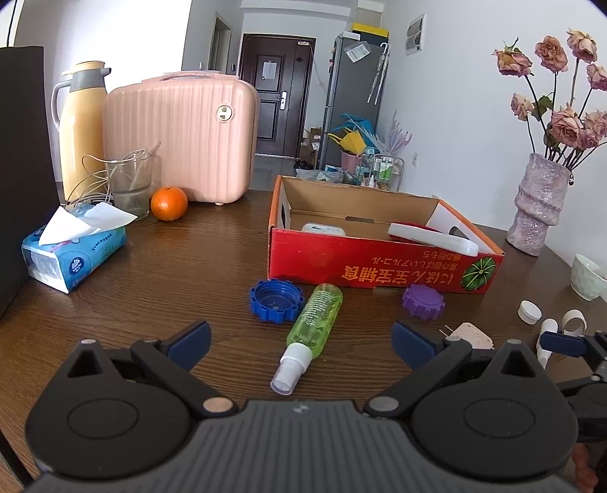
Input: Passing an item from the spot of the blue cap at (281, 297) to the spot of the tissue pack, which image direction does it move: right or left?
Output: left
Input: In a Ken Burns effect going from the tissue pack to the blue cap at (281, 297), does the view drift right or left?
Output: right
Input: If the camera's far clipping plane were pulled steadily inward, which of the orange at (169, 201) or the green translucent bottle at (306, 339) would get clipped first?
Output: the orange
